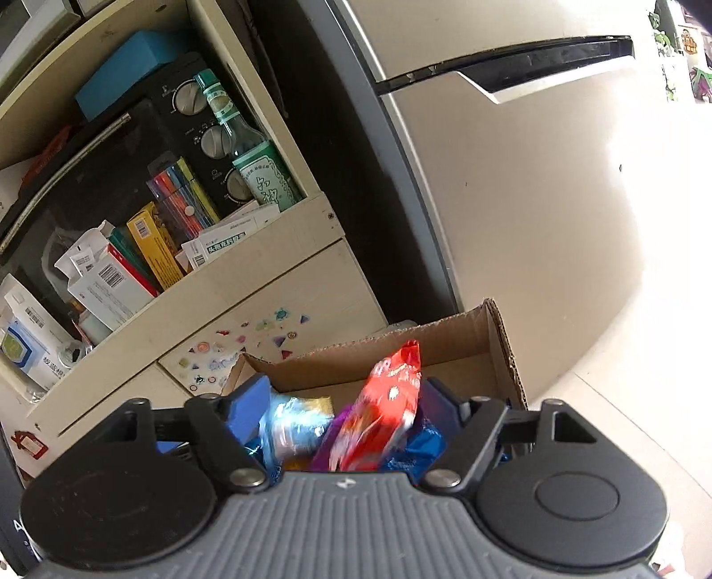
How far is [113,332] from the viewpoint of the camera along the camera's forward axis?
0.318m

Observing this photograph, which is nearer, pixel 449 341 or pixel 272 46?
pixel 449 341

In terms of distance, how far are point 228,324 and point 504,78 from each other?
391 millimetres

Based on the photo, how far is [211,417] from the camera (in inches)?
3.12

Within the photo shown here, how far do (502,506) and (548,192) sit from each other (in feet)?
1.189

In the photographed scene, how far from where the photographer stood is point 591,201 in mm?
339

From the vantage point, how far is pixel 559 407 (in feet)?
0.250

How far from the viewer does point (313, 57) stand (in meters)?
0.304

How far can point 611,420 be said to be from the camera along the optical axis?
41.9 centimetres

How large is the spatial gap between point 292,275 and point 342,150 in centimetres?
18.7

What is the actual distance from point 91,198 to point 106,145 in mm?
72

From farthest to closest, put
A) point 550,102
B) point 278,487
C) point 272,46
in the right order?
point 272,46 > point 550,102 > point 278,487

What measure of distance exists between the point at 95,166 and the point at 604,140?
0.664 metres

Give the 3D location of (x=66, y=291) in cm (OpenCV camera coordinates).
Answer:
(-39.6, -1.8, 34.6)

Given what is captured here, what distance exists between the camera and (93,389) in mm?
328

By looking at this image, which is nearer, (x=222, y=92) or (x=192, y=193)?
(x=222, y=92)

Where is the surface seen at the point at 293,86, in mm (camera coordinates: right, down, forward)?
(-72, -301, 382)

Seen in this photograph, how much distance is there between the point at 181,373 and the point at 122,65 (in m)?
0.395

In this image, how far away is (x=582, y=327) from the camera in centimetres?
47.2

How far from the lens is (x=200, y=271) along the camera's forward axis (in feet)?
1.071

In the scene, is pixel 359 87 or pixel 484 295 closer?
pixel 359 87

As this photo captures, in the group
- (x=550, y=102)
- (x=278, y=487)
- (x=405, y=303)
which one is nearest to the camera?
(x=278, y=487)

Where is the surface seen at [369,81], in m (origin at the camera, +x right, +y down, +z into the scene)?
(0.022, -0.208, 0.260)
